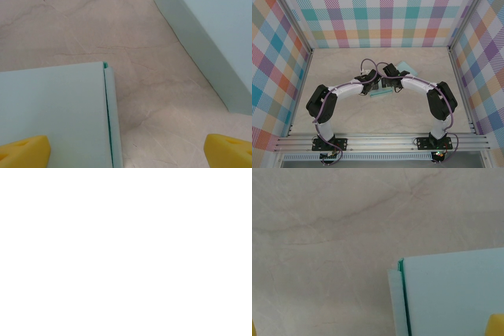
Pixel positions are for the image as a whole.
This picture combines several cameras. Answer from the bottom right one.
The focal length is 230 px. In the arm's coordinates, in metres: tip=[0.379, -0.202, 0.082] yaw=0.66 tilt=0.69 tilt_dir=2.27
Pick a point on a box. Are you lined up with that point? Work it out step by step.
Box: pixel (477, 310)
Where the gripper would land if lowered straight down: (372, 314)
Offset right in the image ≈ 0.046 m
Offset up in the image ≈ 0.006 m
Image right, in the arm's axes = (cos(yaw), sin(yaw)) = (cos(0.66), sin(0.66)) = (0.790, 0.613)
Image up, in the arm's axes = (-sin(yaw), cos(yaw)) = (-0.613, 0.790)
Move = offset right * image right + offset up * image up = 0.046 * (0.790, 0.613) + 0.006 * (-0.613, 0.790) = (0.033, 0.033) m
New position = tip + move = (0.379, -0.202) + (0.033, 0.033) = (0.412, -0.169) m
Distance to move = sqrt(0.033^2 + 0.033^2) = 0.047 m
Lined up (within 0.02 m)? 0.047 >= 0.02, so no
